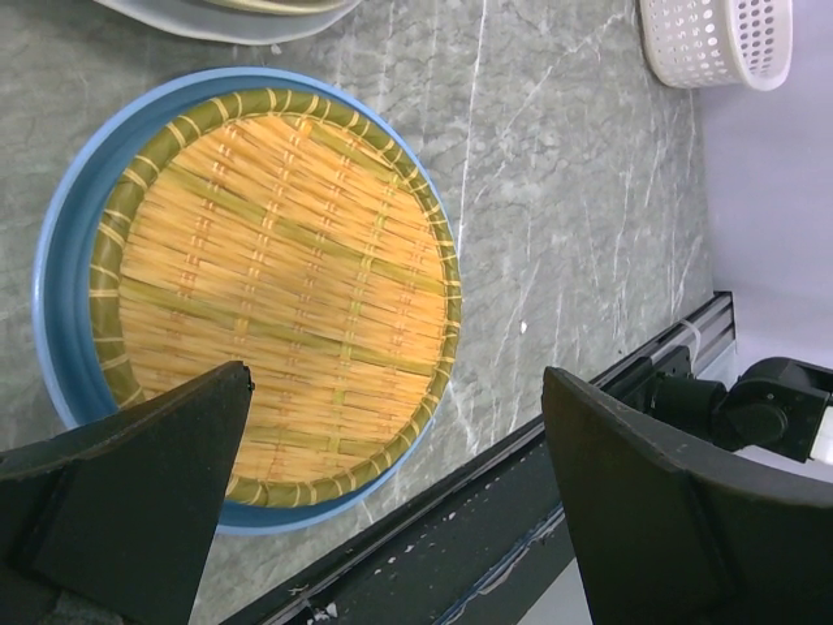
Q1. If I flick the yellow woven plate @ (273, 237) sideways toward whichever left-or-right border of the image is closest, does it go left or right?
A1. left

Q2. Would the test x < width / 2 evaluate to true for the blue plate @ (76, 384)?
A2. yes

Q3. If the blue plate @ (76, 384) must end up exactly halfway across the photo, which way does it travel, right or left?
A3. right

